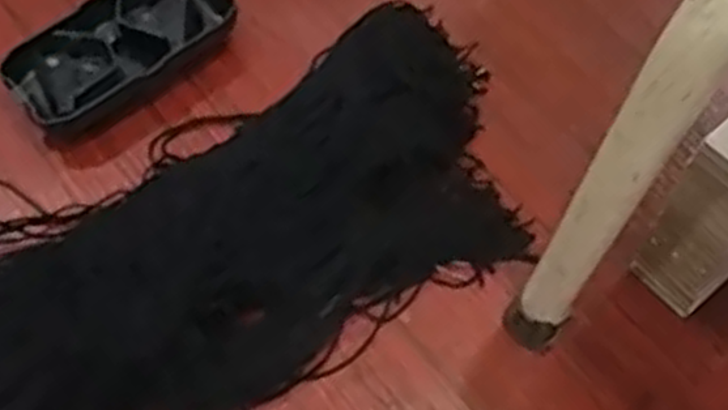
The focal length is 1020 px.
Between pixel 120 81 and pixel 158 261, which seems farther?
pixel 120 81

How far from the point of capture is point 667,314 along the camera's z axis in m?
0.448

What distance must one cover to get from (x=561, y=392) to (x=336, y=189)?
0.128 meters

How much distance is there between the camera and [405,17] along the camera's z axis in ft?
1.606

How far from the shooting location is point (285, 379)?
1.405ft

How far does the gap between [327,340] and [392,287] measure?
0.037 m

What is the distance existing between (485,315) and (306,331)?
3.09 inches

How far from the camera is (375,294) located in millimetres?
444

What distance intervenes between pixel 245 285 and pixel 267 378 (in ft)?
0.130

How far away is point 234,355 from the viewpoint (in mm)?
425

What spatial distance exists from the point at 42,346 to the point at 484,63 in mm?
247

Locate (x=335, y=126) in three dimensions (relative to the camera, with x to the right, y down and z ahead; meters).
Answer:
(-0.013, -0.035, 0.449)

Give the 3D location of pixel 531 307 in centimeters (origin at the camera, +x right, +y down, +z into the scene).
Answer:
(6.8, 4.2, 41.7)

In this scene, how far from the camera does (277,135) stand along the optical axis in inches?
17.65

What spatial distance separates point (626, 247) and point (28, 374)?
260 mm

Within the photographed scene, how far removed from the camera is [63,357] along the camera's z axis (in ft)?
1.319

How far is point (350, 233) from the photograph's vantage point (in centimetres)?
44.4

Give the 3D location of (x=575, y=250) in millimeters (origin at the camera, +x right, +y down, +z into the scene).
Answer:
(74, 16, 355)

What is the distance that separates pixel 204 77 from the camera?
1.661 feet

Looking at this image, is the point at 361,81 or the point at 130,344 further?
the point at 361,81

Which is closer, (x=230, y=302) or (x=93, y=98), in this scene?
(x=230, y=302)
